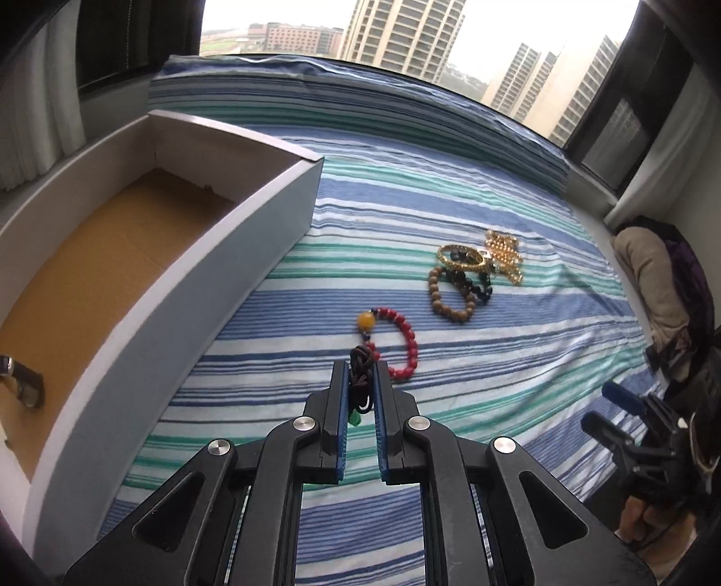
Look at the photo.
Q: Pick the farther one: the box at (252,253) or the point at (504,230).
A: The point at (504,230).
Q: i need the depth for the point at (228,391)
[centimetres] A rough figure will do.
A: 21 cm.
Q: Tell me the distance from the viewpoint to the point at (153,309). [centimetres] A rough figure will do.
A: 13 cm.
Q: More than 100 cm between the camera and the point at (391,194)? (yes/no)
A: No.
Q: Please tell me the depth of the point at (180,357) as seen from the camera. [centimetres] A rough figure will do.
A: 18 cm.
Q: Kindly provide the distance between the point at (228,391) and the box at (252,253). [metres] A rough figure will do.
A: 0.12 m.
